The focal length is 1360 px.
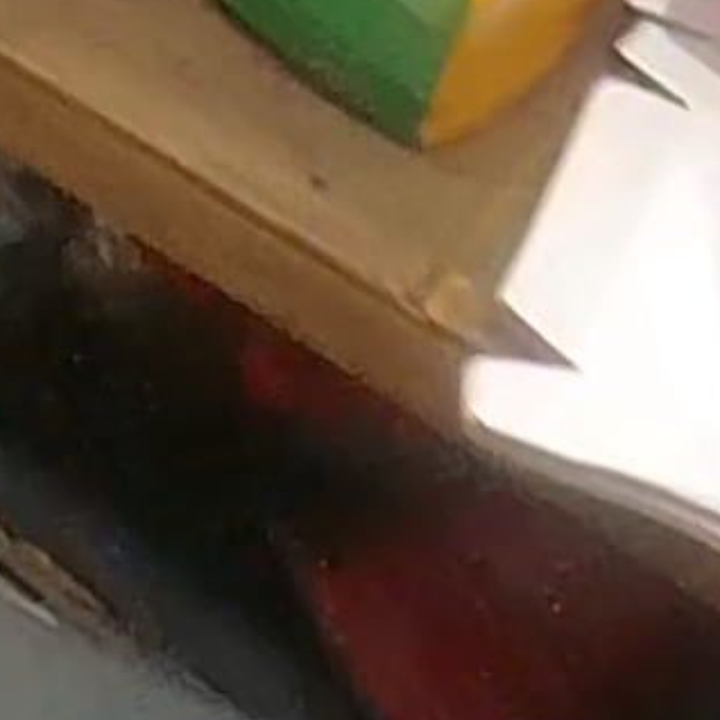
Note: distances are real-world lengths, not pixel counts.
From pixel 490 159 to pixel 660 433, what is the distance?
129mm

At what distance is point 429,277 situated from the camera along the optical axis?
457 mm

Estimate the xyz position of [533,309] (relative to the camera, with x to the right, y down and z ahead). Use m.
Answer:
(0.054, -0.016, 0.424)

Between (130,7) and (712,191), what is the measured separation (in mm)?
232

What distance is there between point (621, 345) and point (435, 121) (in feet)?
0.341

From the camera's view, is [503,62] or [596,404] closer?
[596,404]

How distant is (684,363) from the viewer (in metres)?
0.424

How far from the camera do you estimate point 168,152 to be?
487 mm

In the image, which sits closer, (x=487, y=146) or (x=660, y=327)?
(x=660, y=327)

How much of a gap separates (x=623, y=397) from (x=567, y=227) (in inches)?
2.29

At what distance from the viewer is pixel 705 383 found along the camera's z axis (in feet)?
1.380

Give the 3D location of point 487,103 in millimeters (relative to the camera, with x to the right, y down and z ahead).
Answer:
(46, -92, 483)

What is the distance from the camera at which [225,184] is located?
47.8 centimetres

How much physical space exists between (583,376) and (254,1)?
0.183 metres

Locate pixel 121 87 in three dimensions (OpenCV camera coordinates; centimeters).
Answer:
(-8.9, -10.2, 50.2)

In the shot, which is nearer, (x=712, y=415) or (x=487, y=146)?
(x=712, y=415)

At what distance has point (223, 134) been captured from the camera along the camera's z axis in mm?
491

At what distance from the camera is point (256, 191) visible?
47.6 cm

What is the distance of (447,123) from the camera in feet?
1.539

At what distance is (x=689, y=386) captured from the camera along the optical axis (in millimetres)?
420

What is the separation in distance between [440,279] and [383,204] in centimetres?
3.7
